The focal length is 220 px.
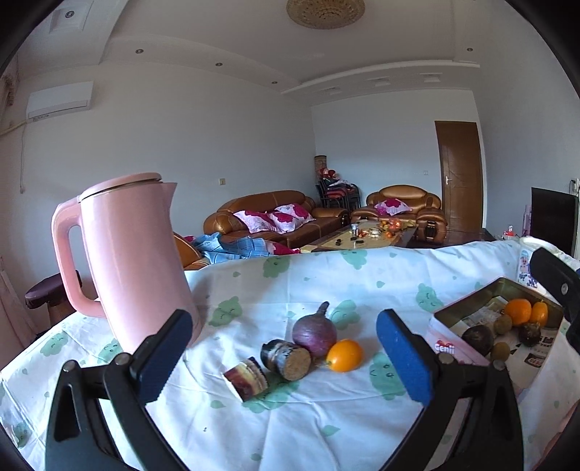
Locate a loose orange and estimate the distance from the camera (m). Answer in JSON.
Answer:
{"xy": [344, 355], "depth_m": 0.196}

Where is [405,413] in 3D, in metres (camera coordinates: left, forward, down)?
(-0.105, 0.130, 0.144)

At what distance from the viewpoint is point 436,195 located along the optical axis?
10.907 ft

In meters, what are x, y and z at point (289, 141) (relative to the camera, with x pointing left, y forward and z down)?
(-0.106, 3.816, -1.985)

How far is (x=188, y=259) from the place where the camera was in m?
1.131

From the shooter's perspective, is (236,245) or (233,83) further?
(233,83)

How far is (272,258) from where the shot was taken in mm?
391

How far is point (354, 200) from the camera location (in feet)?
13.438

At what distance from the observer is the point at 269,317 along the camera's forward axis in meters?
0.317

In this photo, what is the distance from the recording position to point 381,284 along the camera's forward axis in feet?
1.073

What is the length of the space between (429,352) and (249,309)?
29.0cm

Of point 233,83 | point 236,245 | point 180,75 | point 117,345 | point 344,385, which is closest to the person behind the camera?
point 344,385

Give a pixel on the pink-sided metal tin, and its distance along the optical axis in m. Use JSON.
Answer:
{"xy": [457, 348], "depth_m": 0.145}

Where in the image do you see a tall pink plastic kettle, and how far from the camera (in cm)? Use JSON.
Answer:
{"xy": [127, 261], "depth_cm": 20.9}

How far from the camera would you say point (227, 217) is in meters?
2.529

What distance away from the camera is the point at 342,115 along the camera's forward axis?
395.2 centimetres

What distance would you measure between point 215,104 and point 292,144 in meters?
1.769

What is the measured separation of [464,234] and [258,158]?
394.0cm

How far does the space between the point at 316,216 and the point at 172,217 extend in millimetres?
2160

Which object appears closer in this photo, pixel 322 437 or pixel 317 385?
pixel 322 437
